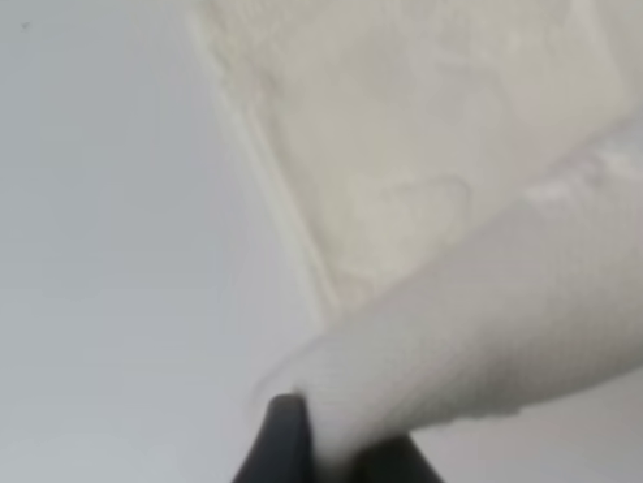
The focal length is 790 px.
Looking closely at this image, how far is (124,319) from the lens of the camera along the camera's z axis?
0.242 meters

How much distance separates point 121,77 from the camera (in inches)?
9.98

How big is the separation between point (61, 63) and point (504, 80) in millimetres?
143

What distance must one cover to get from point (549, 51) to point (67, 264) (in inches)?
6.23

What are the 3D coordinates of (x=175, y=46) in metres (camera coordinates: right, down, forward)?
(-0.047, -0.062, 0.250)

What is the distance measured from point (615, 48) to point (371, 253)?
8.5 cm

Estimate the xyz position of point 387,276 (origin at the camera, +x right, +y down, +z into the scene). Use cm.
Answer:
(1.8, 1.0, 22.3)

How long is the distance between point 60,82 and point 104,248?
0.193ft

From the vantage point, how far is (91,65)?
25.7 centimetres

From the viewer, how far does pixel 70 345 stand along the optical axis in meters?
0.246

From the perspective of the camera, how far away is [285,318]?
228mm

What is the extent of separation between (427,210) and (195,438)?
0.094 m

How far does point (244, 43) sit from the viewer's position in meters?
0.244

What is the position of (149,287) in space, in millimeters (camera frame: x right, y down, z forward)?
(-53, 14, 242)

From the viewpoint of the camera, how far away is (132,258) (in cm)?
24.5

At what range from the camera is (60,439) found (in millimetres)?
242

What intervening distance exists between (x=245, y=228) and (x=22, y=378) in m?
0.087

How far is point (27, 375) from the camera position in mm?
249
